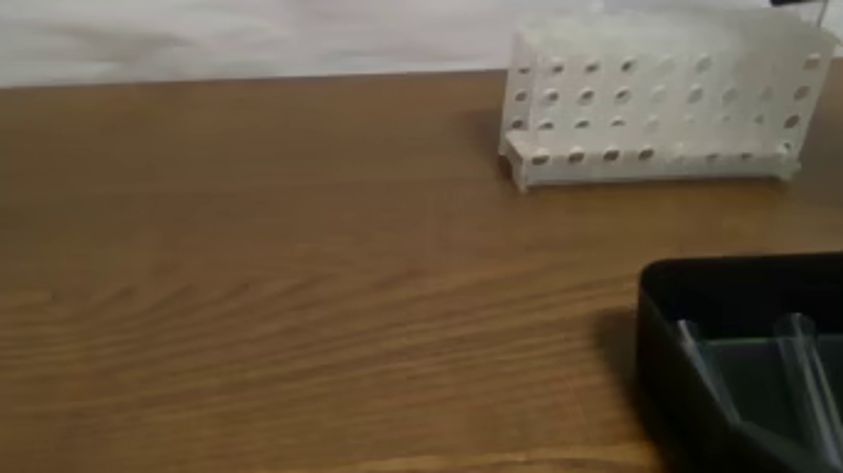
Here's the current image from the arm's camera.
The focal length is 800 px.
Before the grasp: does the rack fit within a 200 mm grip aperture?
1: Yes 2: No
1
What's the biggest dimension of the rack?
1: 191 mm 2: 92 mm 3: 826 mm 4: 398 mm
1
What depth would a depth sensor at the camera report for the tray?
1: 18 mm 2: 39 mm 3: 84 mm
3
